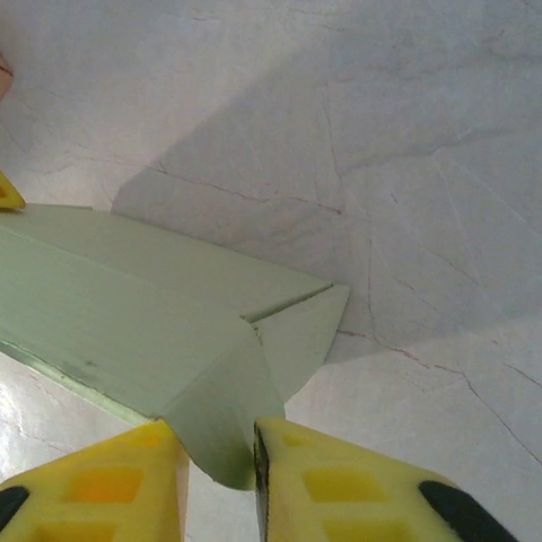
Do you know how far the fingertips are from the paper box located at 192,333?
(A) 0.02 meters (B) 0.04 meters
Answer:
A
